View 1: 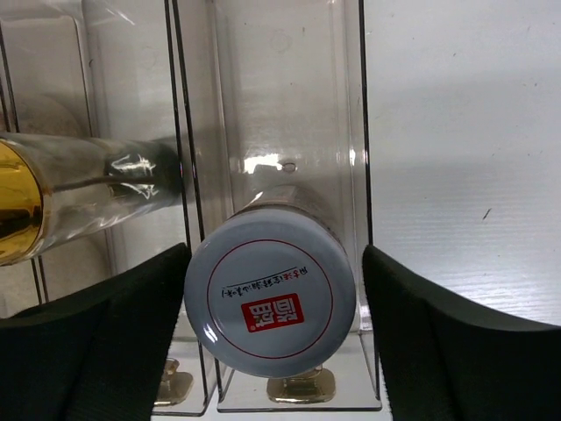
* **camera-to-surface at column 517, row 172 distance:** 0.198m.
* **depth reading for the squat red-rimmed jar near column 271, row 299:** 0.106m.
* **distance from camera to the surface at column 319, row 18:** 0.193m.
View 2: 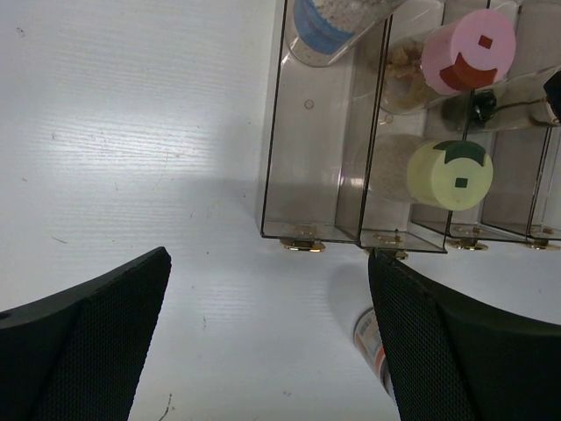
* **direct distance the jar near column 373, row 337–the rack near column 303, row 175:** 0.165m.
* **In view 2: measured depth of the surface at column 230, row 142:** 0.308m.
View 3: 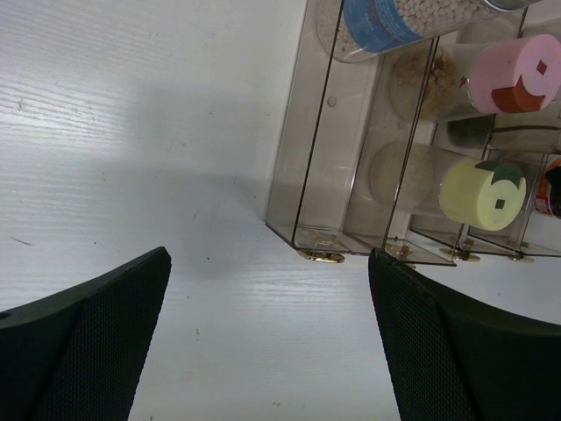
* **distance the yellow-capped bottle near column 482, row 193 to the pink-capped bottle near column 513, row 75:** 0.074m.
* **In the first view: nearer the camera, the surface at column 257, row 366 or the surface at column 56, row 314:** The surface at column 56, row 314.
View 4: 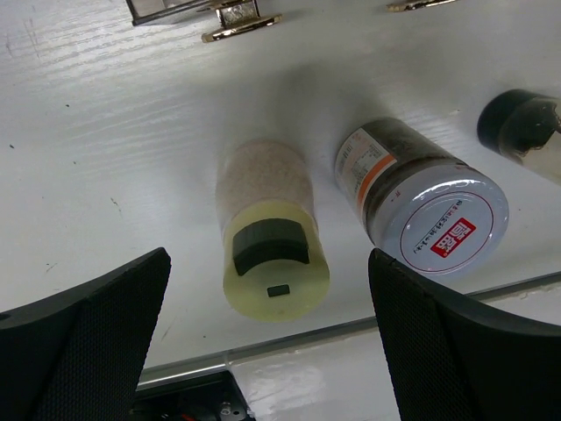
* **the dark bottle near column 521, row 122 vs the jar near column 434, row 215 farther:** The dark bottle.
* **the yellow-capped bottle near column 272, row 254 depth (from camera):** 0.141m.
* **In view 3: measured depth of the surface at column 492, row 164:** 0.230m.
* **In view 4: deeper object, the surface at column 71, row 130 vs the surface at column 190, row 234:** The surface at column 190, row 234.
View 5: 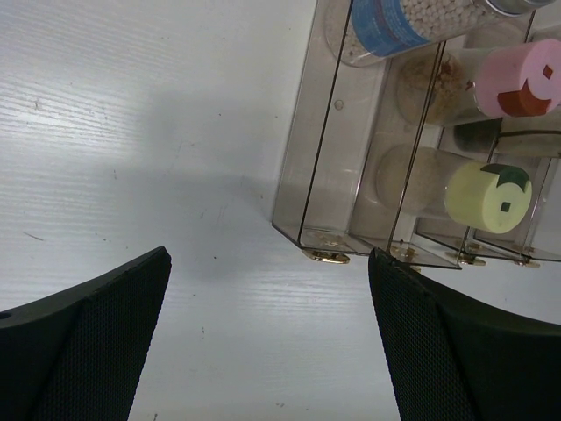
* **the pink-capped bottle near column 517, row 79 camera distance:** 0.213m.
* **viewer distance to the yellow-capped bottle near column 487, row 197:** 0.225m.
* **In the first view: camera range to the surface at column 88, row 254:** 0.226m.
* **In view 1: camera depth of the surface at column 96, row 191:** 0.126m.
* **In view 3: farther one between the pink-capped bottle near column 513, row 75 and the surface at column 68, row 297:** The pink-capped bottle near column 513, row 75.
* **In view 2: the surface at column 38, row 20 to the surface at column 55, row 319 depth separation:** 0.193m.
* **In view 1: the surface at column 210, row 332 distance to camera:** 0.111m.
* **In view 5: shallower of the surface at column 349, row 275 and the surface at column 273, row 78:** The surface at column 273, row 78.
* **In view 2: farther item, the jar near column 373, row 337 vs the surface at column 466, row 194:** The jar near column 373, row 337.
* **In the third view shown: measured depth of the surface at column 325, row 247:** 0.253m.
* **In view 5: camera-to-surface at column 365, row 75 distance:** 0.295m.
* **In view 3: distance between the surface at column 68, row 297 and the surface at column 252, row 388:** 0.277m.
